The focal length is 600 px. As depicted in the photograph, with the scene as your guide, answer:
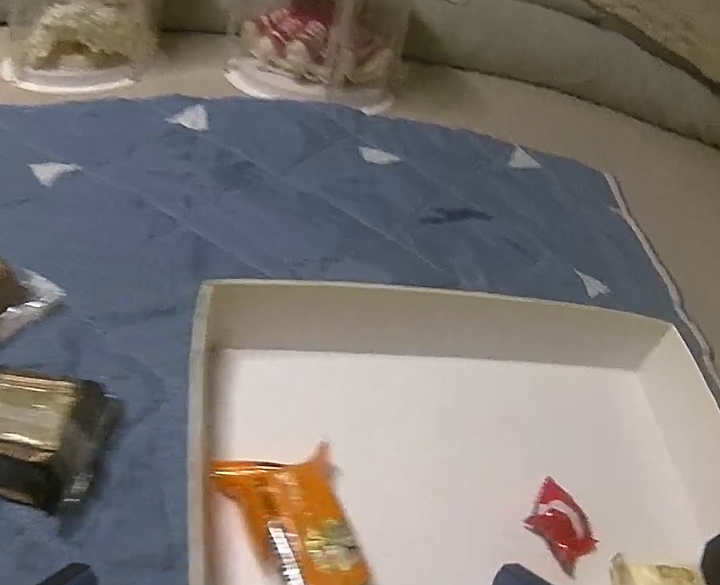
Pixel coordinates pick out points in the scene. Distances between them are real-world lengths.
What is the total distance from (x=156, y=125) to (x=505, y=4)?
605 mm

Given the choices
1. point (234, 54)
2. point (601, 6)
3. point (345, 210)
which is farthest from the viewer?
point (601, 6)

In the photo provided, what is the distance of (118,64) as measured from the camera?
600 mm

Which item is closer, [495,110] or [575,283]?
[575,283]

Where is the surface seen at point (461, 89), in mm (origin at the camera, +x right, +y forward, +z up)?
(144, 794, 289)

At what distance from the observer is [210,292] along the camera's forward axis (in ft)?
1.002

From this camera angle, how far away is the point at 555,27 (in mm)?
857

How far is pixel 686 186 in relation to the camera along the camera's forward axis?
793mm

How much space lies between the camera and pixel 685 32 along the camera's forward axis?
0.885 metres

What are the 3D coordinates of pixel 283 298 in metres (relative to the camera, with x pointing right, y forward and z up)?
(-0.041, 0.321, -0.003)

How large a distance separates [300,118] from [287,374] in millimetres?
294

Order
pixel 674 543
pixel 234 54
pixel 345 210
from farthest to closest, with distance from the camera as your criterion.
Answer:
1. pixel 234 54
2. pixel 345 210
3. pixel 674 543

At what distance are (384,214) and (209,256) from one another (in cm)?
14.8

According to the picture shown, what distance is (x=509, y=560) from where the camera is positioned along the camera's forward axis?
27.8 centimetres

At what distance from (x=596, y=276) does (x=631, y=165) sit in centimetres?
37.0

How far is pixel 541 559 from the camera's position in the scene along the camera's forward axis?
11.13 inches

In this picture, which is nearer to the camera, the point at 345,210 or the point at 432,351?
the point at 432,351

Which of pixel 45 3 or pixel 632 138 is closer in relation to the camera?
pixel 45 3

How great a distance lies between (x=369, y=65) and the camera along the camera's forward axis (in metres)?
0.639

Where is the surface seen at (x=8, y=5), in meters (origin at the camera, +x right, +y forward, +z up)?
(-0.448, 0.641, 0.424)

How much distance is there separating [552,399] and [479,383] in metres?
0.054

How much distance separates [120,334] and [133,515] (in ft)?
0.377

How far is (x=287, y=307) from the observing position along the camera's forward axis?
1.069ft
